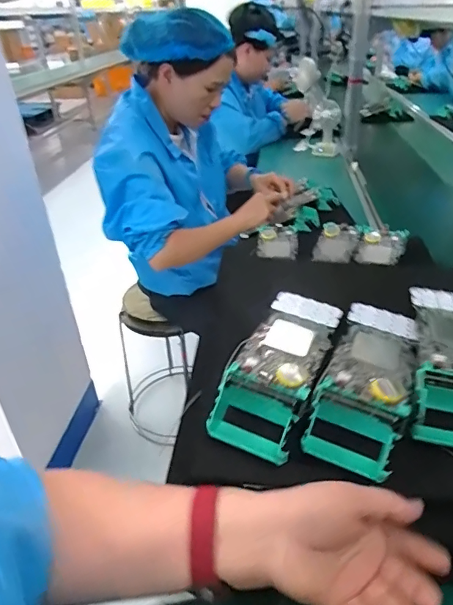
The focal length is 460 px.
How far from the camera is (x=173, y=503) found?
0.34 meters

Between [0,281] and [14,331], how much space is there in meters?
0.16

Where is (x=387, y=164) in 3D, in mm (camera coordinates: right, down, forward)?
(771, -659, 2141)

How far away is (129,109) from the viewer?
1017 mm

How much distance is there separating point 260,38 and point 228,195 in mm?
755

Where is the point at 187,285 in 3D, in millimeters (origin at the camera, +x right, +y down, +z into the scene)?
(-102, -45, 1201)

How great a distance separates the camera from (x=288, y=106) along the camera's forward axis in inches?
75.50

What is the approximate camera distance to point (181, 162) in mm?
1130

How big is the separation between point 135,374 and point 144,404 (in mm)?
111

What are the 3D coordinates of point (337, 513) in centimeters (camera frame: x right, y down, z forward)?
(7.7, 14.5, 31.1)

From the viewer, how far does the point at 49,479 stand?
389 mm

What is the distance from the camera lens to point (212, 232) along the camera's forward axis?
1.01m

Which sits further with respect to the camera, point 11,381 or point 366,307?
point 11,381

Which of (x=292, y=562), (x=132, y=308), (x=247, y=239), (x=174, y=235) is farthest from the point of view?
(x=132, y=308)

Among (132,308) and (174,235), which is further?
(132,308)

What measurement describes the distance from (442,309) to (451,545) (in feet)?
0.69

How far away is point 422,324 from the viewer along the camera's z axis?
420 mm

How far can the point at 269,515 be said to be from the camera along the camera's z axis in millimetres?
316

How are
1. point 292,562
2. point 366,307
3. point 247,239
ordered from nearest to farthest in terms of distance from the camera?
point 292,562 < point 366,307 < point 247,239

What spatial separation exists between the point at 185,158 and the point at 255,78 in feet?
3.26

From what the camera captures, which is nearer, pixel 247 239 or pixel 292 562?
pixel 292 562

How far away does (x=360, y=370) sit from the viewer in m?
0.38

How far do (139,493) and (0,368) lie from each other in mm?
1227
